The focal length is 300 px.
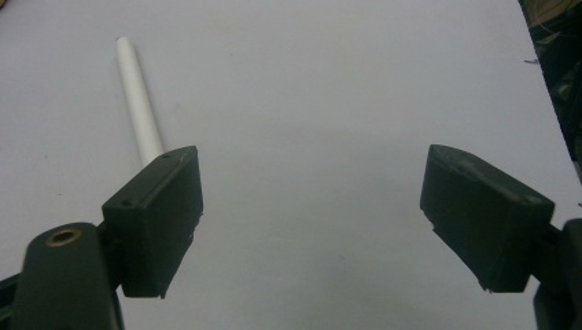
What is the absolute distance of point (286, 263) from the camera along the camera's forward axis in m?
0.14

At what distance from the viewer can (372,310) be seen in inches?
5.12

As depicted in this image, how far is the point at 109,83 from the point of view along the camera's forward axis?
0.21 meters

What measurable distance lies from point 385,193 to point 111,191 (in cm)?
14.8

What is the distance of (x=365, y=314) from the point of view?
129mm

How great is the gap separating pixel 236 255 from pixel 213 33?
0.18m

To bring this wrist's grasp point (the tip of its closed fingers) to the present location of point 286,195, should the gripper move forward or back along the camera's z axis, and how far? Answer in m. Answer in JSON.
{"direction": "forward", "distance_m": 0.048}

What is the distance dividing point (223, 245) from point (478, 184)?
0.11m

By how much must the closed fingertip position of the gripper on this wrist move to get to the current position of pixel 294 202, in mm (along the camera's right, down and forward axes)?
(-7, 14, 46)

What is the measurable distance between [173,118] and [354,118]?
0.12 meters

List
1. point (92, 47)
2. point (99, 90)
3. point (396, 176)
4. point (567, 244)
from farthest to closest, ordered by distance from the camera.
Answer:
point (92, 47)
point (99, 90)
point (396, 176)
point (567, 244)

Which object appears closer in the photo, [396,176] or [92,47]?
[396,176]

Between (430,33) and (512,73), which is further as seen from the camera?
(430,33)

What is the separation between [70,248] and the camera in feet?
0.20

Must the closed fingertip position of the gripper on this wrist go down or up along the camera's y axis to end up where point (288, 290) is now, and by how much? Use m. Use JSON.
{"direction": "down", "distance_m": 0.050}

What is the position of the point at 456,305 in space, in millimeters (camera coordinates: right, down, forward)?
(73, 62, 131)

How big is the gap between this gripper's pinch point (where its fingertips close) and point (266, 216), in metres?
0.05

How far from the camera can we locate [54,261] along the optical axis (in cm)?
5.6

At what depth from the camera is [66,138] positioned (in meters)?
0.18

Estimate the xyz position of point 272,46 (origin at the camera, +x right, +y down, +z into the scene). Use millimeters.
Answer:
(-14, -92, 231)

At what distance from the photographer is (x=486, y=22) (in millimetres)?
246

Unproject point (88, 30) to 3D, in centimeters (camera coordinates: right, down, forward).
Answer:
(-16.6, -11.0, 24.3)

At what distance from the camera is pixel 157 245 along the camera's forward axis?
70 mm

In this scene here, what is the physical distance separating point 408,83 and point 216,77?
0.443 feet

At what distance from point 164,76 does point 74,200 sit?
10.1cm

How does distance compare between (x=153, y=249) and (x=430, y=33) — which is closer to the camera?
(x=153, y=249)

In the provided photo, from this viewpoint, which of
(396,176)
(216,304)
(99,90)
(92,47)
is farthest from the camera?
(92,47)
